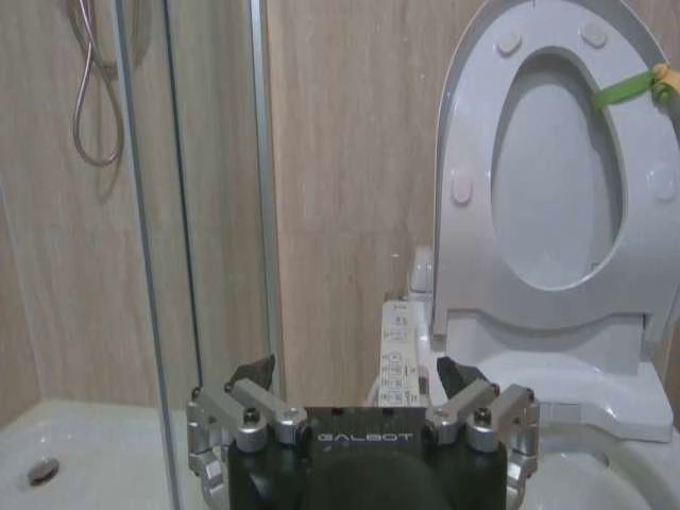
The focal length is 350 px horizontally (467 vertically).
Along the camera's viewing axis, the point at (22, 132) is 106 centimetres out.
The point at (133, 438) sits 107 centimetres from the camera.
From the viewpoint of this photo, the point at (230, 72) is 83 centimetres away.
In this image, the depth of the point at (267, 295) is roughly 105 centimetres.
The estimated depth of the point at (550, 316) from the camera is 60 centimetres.
